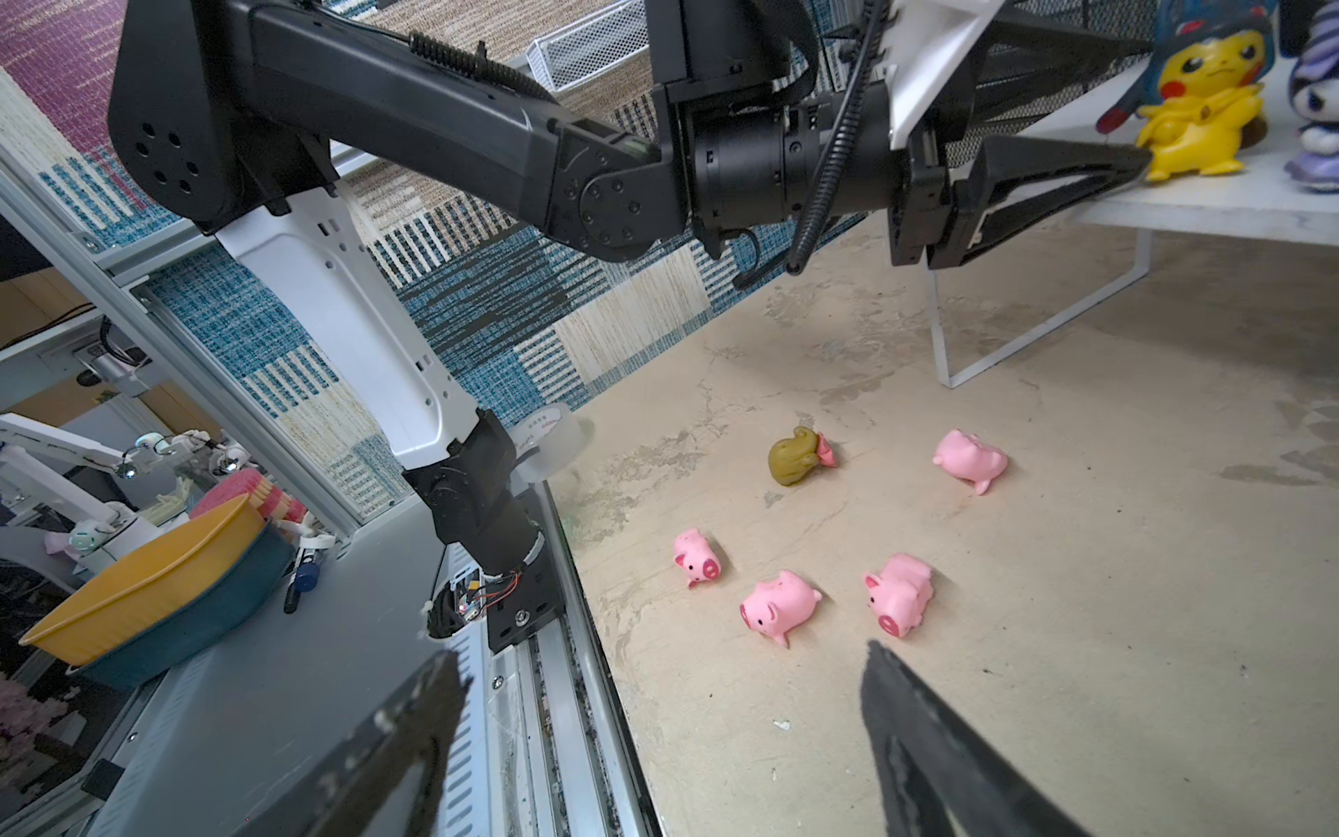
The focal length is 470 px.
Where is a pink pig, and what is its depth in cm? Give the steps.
Position in the image: (783, 600)
Opposite edges: (759, 633), (799, 577)
Span in the image = √((799 − 759)² + (633 − 577)²) = 69 px
Actual span ≈ 4.2 cm
Depth = focal length × actual span ÷ span in the image = 470 × 4.2 ÷ 69 = 28.6 cm
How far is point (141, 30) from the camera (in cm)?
23.7
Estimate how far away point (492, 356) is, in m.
0.726
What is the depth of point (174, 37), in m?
0.238
